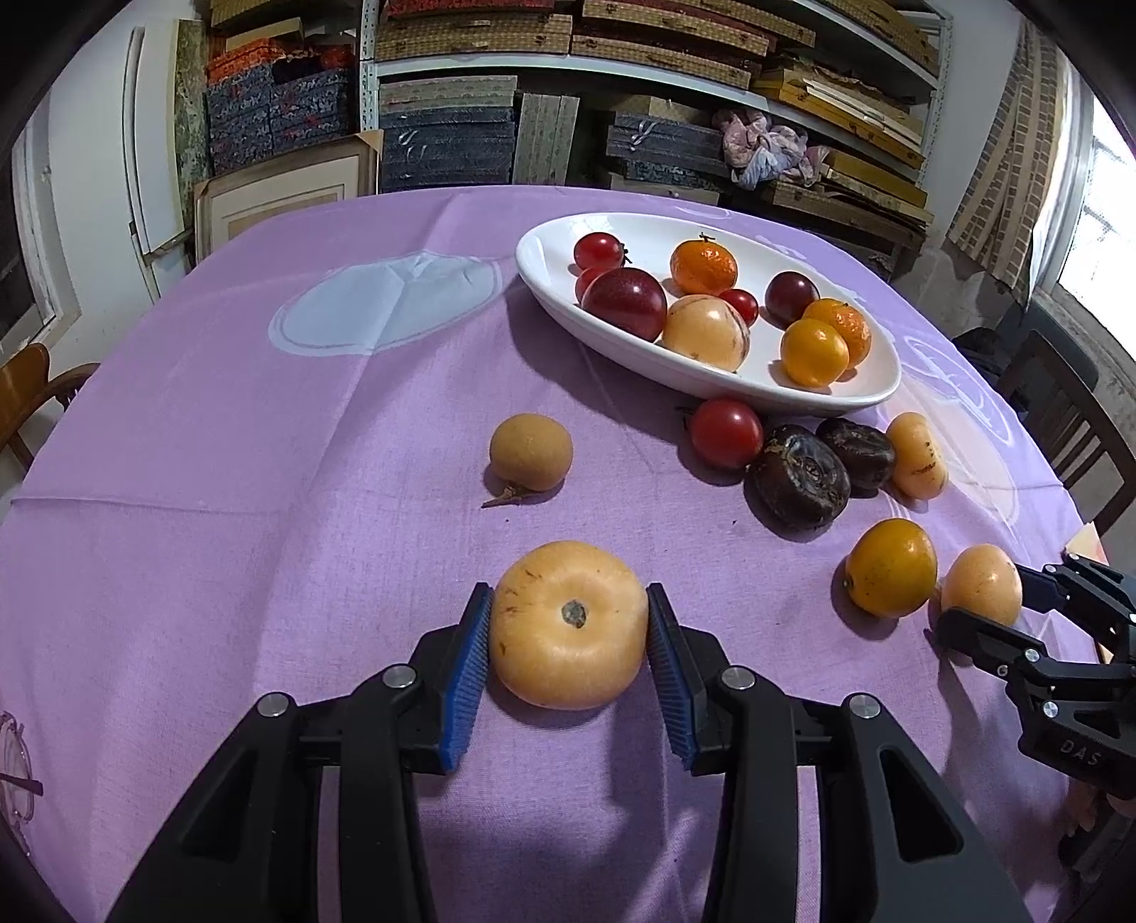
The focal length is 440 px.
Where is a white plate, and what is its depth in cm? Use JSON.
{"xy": [640, 353], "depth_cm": 17.3}
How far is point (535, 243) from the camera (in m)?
0.253
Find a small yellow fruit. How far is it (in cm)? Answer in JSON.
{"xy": [893, 565], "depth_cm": 12.1}
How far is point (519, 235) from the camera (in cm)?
36.2
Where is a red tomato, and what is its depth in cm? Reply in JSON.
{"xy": [728, 437], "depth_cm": 16.4}
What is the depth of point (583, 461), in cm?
17.7
